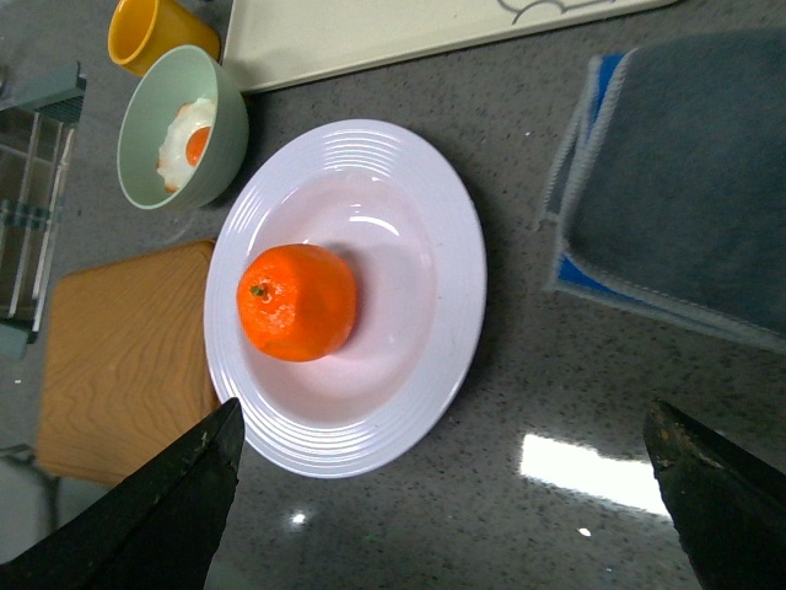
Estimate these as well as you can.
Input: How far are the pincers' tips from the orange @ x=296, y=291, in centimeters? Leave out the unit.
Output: 19.4
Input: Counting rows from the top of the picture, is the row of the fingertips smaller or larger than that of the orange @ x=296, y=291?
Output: larger
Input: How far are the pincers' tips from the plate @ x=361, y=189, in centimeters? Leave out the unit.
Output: 24.2
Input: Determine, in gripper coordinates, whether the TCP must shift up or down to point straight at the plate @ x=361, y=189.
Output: down
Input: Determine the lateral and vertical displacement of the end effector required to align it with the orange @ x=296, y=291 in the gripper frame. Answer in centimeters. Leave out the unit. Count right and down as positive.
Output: [-6.4, 6.7]
